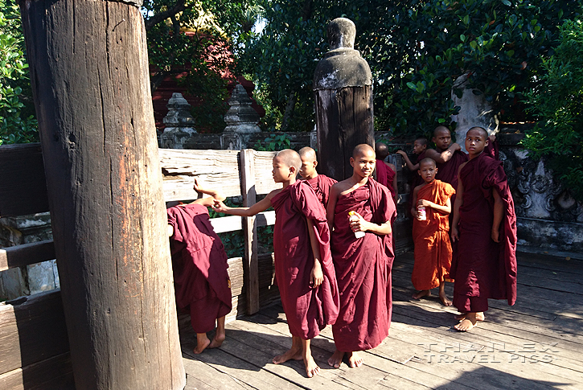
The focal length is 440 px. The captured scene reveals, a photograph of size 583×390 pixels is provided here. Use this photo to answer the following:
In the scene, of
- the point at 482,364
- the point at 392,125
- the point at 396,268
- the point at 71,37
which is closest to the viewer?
the point at 71,37

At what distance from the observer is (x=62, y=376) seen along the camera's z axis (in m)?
2.79

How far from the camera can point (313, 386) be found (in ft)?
9.87

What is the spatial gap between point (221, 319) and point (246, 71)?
746cm

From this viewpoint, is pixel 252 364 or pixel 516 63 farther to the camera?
pixel 516 63

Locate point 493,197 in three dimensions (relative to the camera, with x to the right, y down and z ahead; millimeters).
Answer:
(1793, 21, 3889)

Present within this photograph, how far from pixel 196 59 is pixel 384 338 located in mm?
8597

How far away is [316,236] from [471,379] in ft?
4.72

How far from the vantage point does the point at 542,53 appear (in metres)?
5.86

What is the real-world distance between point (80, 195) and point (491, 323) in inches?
140

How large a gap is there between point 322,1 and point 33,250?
278 inches

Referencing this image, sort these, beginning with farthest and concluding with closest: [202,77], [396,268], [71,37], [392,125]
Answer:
[202,77] > [392,125] > [396,268] > [71,37]

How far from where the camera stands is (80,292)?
95.7 inches

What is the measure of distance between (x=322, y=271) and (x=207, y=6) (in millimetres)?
7551

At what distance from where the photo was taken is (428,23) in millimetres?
6621

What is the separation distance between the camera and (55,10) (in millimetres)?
2201

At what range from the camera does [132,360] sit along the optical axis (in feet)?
8.27

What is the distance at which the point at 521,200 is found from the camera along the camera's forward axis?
6.32 meters

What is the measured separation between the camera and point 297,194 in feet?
10.5

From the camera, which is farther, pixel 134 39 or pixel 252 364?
pixel 252 364

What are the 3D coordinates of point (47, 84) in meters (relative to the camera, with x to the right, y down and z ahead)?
(-1.27, -0.57, 2.28)

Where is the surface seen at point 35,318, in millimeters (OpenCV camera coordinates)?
(-1528, 735, 2615)
